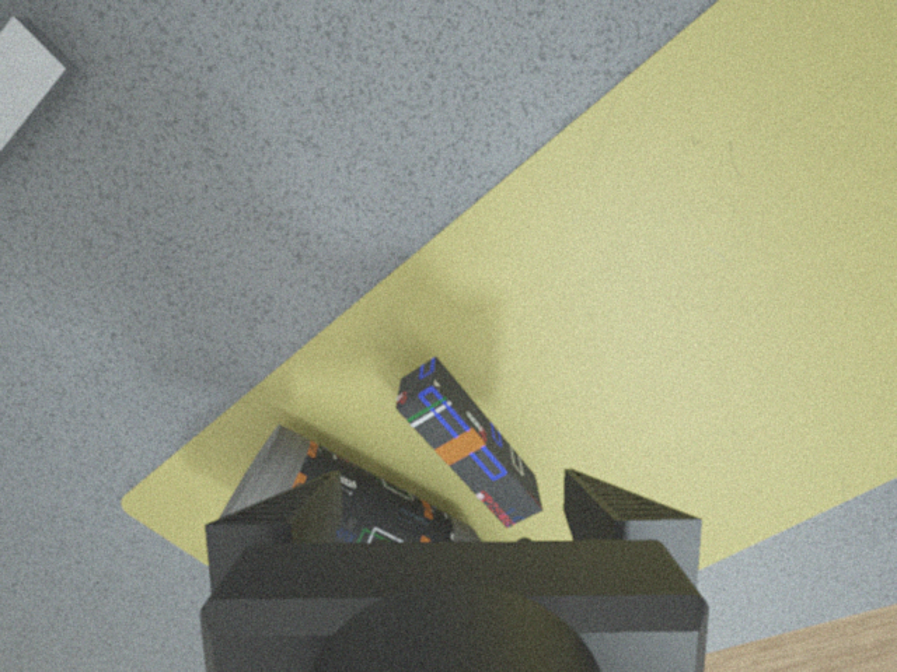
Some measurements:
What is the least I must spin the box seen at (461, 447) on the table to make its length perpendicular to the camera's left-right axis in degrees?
37
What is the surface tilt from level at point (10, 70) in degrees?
0
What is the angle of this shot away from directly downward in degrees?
26
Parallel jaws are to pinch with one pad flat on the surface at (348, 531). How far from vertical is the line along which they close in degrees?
48
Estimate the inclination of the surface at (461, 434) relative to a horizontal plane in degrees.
0
